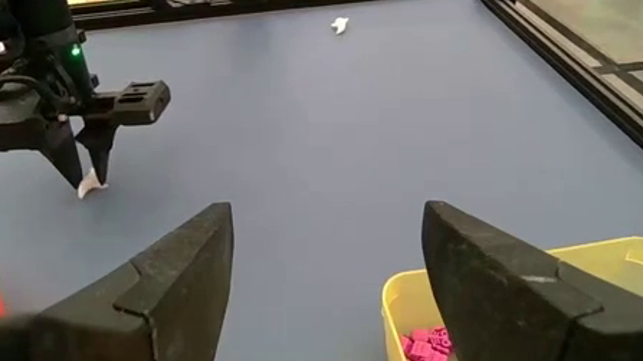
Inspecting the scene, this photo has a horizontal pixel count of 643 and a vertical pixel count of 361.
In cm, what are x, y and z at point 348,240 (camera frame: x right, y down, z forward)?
(2.2, 5.0, 39.9)

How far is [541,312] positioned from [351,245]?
1.074 feet

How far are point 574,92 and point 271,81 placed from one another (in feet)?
1.16

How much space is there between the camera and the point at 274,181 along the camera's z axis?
0.45 m

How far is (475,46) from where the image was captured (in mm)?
631

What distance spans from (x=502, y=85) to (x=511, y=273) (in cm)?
53.3

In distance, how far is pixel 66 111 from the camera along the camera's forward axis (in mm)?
333

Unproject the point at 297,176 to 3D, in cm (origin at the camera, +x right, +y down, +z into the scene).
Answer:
(-2.5, -0.5, 45.6)

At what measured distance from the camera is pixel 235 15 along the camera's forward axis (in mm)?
721

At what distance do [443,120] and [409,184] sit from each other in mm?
110

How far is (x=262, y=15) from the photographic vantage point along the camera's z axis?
2.356ft

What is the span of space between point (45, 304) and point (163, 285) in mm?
358

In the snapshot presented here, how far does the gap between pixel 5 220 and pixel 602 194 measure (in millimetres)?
544

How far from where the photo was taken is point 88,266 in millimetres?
380

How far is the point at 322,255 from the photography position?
388mm

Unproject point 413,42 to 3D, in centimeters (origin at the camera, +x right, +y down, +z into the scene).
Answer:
(12.5, -19.0, 64.2)

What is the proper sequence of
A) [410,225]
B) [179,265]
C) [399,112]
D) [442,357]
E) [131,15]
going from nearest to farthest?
[179,265]
[442,357]
[410,225]
[399,112]
[131,15]

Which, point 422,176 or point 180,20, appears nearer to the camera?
point 422,176

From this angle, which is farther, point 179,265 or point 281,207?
point 281,207

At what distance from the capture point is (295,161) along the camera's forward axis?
0.47 meters

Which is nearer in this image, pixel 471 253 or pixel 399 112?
pixel 471 253

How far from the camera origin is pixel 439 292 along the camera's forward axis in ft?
0.33

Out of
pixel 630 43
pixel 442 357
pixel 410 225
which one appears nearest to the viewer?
pixel 442 357
